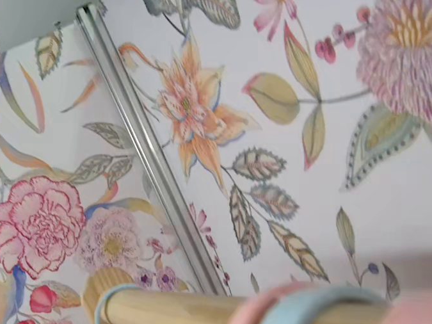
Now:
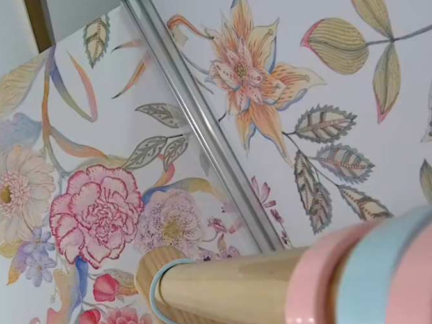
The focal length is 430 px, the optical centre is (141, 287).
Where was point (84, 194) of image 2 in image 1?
[26, 204]
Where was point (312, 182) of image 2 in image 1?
[245, 215]
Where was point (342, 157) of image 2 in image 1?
[272, 196]
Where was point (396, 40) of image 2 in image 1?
[323, 102]
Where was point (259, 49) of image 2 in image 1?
[205, 88]
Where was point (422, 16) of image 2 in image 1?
[345, 86]
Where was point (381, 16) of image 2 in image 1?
[312, 80]
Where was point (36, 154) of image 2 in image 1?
out of view
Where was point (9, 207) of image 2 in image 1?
out of view
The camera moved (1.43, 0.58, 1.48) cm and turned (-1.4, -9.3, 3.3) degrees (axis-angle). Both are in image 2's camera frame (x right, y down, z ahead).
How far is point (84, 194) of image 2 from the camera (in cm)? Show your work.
In image 1: (26, 204)
Lens distortion: small, but non-square pixels can throw off triangulation
Depth by eye: about 70.9 cm
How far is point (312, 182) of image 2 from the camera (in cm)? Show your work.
In image 1: (245, 215)
Lens distortion: small, but non-square pixels can throw off triangulation
Depth by eye: about 54.2 cm
